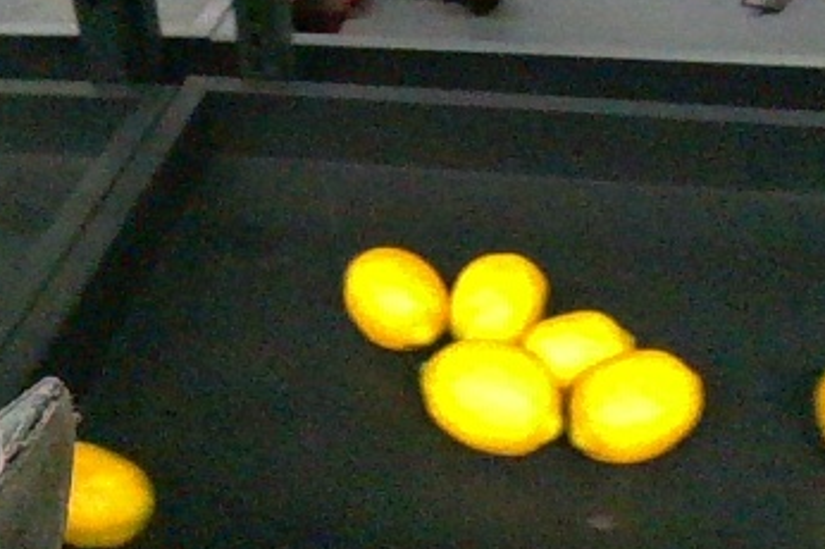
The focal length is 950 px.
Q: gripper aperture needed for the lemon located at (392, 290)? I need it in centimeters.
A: 7.5 cm
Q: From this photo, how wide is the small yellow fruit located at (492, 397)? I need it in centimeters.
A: 8.6 cm
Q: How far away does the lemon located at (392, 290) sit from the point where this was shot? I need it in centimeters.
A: 67.9 cm
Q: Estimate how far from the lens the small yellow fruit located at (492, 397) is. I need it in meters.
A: 0.589 m
